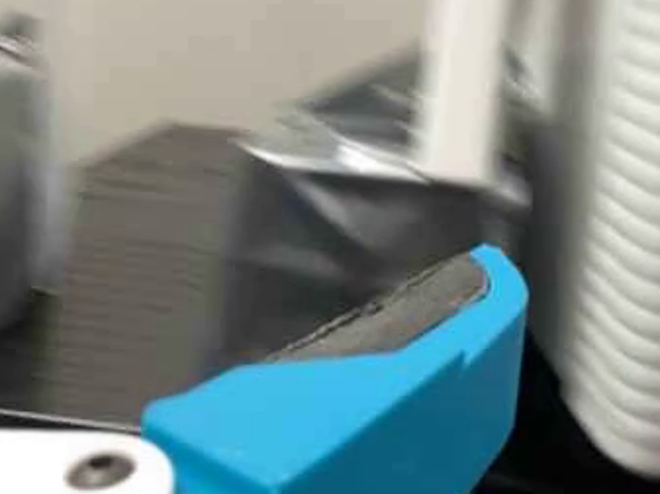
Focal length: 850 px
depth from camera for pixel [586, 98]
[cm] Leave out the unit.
25.6
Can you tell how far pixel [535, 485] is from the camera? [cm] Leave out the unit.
30.0
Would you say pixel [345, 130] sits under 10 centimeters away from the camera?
No.
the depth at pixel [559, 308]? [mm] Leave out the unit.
274
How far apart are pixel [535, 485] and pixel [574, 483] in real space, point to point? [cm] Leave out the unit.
1.4
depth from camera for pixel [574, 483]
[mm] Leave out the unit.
301
